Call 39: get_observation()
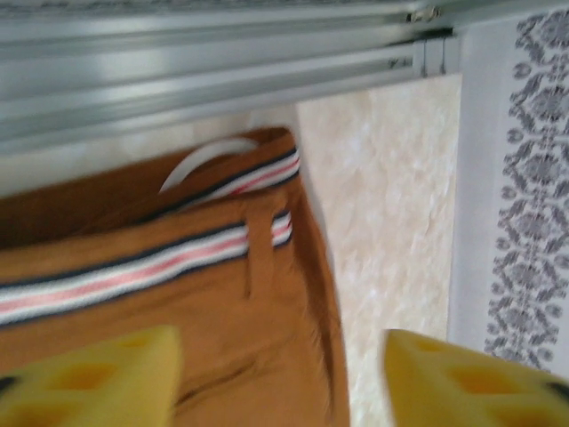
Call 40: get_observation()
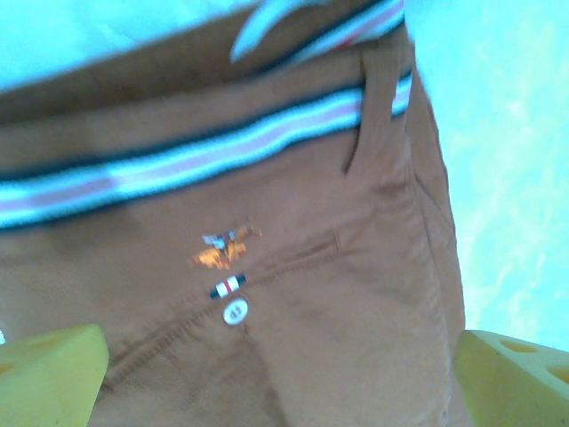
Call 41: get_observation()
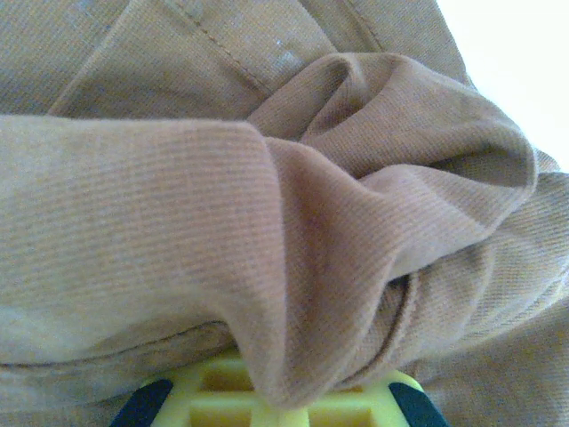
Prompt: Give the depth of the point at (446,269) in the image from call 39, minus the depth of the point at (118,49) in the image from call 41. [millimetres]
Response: 314 millimeters

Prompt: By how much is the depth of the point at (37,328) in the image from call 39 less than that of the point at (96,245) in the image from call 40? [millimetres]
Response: 31 millimeters

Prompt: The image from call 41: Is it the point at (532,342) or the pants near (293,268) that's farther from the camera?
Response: the point at (532,342)

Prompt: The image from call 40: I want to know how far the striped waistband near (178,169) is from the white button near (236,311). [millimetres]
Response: about 95 millimeters

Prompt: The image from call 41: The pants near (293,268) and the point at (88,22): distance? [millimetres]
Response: about 88 millimeters

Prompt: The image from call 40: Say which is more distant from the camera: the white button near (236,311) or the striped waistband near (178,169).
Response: the white button

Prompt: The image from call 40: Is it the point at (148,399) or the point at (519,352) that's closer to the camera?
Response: the point at (519,352)

